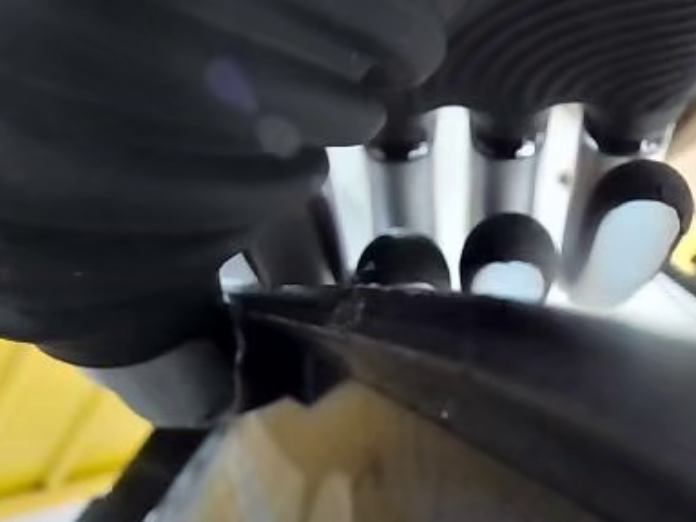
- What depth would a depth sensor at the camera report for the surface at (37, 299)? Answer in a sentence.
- From the viewpoint of this photo, the surface at (37, 299) is 6.7 centimetres away.
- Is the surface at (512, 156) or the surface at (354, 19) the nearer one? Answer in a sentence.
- Between the surface at (512, 156) and the surface at (354, 19), the one closer to the camera is the surface at (354, 19).
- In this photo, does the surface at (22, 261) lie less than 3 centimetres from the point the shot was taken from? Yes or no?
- no
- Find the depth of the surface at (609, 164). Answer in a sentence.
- The distance between the lens and the surface at (609, 164) is 10.1 centimetres.
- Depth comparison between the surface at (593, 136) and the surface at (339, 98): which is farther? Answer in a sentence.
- Comparing the surface at (339, 98) and the surface at (593, 136), the more distant object is the surface at (593, 136).
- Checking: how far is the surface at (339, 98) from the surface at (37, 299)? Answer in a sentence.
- The distance from the surface at (339, 98) to the surface at (37, 299) is 4.1 centimetres.
